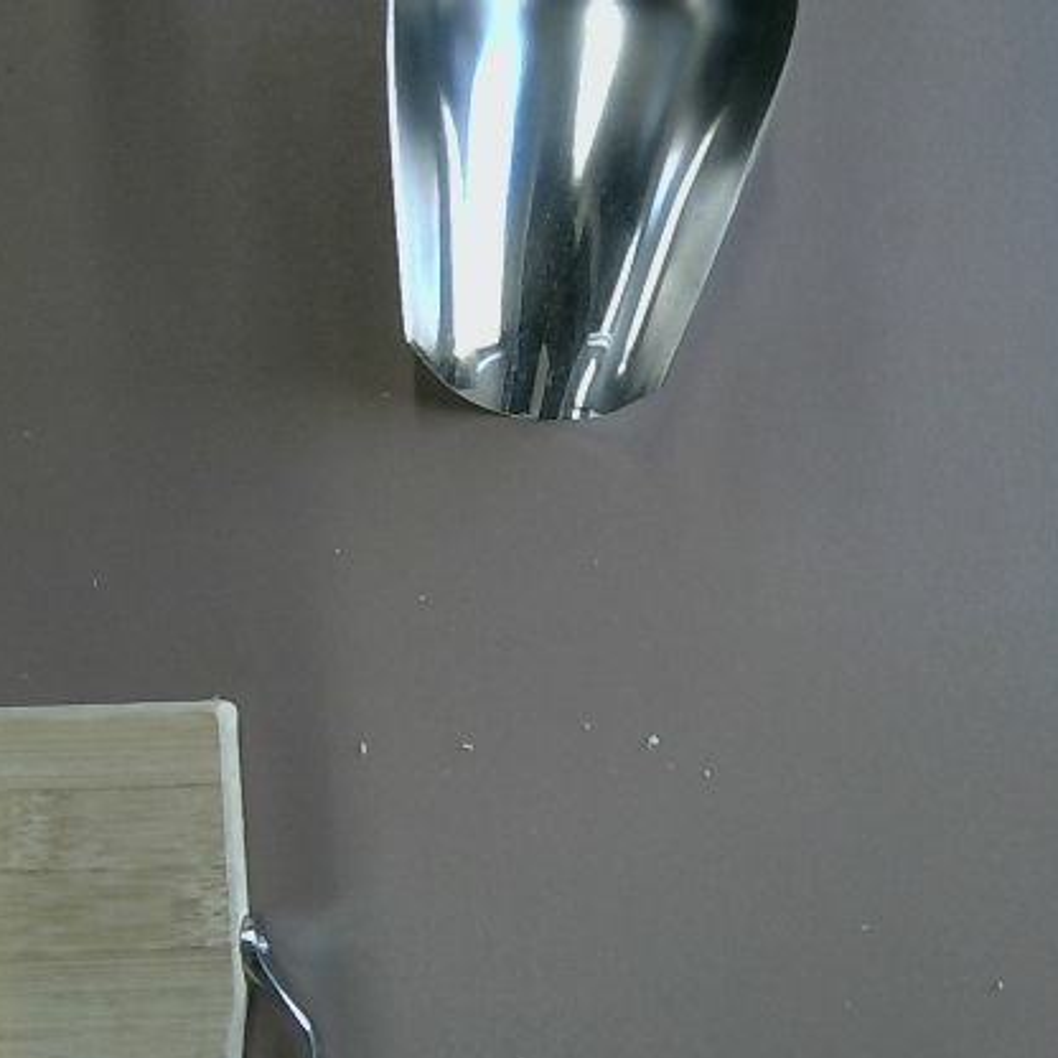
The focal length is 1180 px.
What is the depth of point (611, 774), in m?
0.328
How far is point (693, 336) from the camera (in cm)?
31.8
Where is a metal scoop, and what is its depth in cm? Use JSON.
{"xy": [583, 179], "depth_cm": 29.5}
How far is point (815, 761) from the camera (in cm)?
32.7
